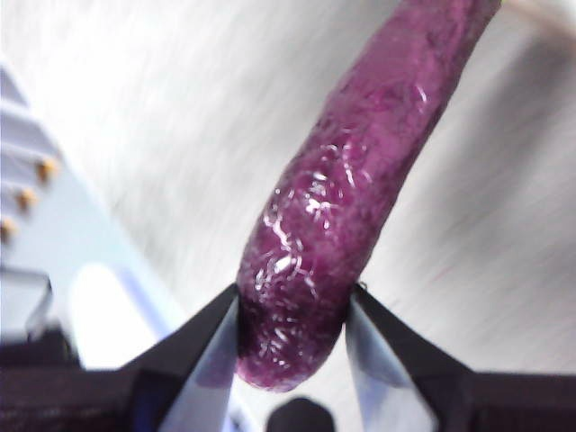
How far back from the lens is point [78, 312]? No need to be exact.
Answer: ~32 cm
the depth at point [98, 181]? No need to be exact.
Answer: ~33 cm
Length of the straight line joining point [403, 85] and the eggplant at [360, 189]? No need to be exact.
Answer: ~3 cm
